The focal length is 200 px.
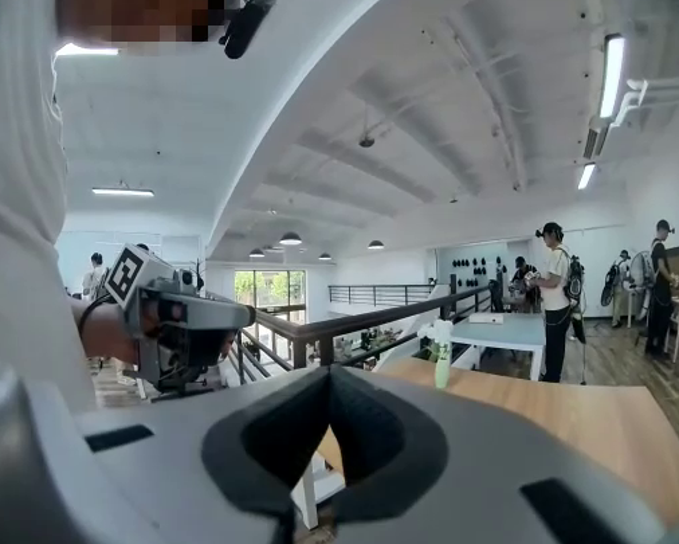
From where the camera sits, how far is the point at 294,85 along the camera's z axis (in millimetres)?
806

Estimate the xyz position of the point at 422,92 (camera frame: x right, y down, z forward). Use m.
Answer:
(1.127, -2.397, 2.066)

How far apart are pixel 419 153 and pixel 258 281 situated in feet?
21.217

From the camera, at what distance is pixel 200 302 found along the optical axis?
0.182 metres

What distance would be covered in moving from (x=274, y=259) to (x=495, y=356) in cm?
705.6

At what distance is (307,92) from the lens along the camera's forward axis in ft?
2.643

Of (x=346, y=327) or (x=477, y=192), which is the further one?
(x=477, y=192)

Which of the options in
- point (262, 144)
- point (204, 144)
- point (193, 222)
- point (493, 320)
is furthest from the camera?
point (193, 222)

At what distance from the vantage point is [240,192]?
6.237ft

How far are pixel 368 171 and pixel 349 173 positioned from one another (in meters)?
0.526

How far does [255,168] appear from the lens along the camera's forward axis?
1488mm

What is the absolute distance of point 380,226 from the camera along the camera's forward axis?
766.7 centimetres

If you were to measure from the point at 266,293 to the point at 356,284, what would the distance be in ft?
11.545

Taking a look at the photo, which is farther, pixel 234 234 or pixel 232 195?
pixel 234 234

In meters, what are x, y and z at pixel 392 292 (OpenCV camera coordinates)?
(1.940, 0.737, 7.274)

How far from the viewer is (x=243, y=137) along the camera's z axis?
2.743m

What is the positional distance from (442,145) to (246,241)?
660.7 centimetres

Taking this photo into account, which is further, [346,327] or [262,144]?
[262,144]

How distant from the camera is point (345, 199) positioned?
567.1cm

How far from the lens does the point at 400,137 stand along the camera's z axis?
321.5 cm

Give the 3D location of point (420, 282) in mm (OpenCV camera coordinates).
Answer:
(2852, 380, 6855)

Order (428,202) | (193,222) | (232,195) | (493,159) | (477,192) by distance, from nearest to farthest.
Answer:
1. (232,195)
2. (493,159)
3. (193,222)
4. (477,192)
5. (428,202)

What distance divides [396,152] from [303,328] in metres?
4.155
